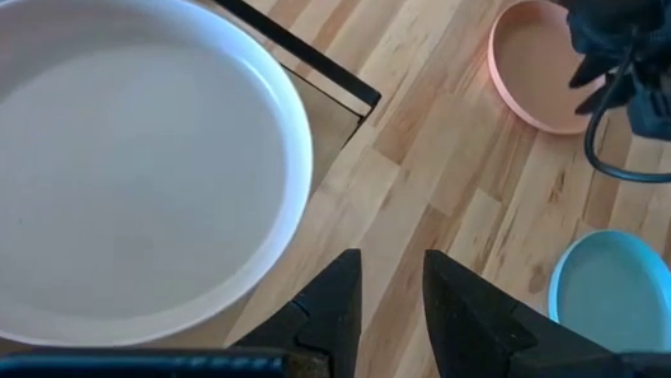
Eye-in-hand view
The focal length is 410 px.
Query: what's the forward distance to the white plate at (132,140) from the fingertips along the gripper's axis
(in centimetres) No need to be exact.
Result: 13 cm
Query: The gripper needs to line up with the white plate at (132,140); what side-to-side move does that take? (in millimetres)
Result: left by 137 mm
